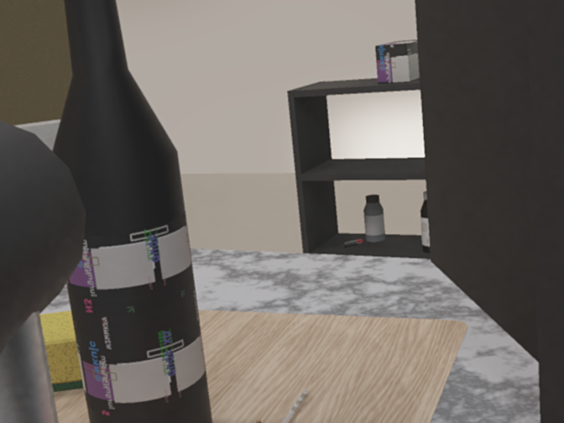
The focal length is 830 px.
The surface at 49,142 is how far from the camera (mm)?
1931 mm

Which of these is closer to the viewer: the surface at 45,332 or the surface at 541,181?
the surface at 541,181

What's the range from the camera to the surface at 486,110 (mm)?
456 mm

